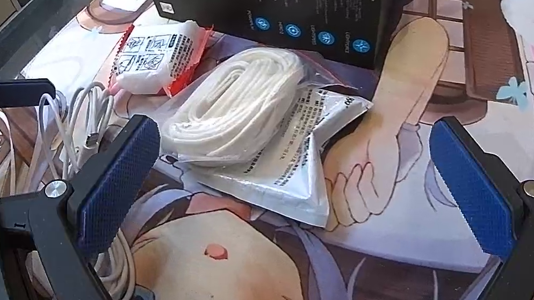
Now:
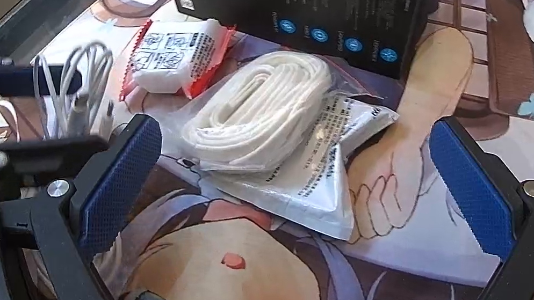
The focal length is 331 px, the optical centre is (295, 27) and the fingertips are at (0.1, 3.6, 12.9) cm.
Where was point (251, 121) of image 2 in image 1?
[226, 114]
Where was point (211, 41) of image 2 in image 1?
[189, 42]
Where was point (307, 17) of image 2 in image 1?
[280, 14]
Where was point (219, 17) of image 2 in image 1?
[197, 18]
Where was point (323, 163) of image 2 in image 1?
[298, 153]
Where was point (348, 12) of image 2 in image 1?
[317, 5]
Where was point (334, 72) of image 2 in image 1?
[306, 64]
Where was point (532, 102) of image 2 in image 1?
[511, 86]
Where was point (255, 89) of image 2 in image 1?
[231, 84]
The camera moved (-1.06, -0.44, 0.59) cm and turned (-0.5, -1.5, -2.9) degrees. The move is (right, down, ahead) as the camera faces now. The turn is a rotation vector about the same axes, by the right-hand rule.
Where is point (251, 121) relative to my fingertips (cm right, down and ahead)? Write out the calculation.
Same point in image 1: (226, 114)
Lens distortion: too large to triangulate
Depth ≈ 14.4 cm
Right of the camera = (x − centre x) × depth ÷ focal length = (251 − 295) × 14.4 ÷ 331 = -1.9 cm
Down from the camera = (y − centre y) × depth ÷ focal length = (121 − 27) × 14.4 ÷ 331 = 4.1 cm
Offset = (right, down, depth) − fingertips = (-1.9, 4.1, 14.4) − (0.1, 3.6, 12.9) = (-2.0, 0.5, 1.5) cm
Between the fingers? maybe
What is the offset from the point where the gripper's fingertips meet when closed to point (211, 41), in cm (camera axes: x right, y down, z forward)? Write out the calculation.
Same point in image 1: (189, 42)
Lens distortion: too large to triangulate
Depth ≈ 19.8 cm
Right of the camera ≈ -5.2 cm
Down from the camera ≈ 0.8 cm
Offset = (right, down, depth) − fingertips = (-5.2, 0.8, 19.8) − (0.1, 3.6, 12.9) = (-5.3, -2.8, 6.9) cm
Between the fingers? no
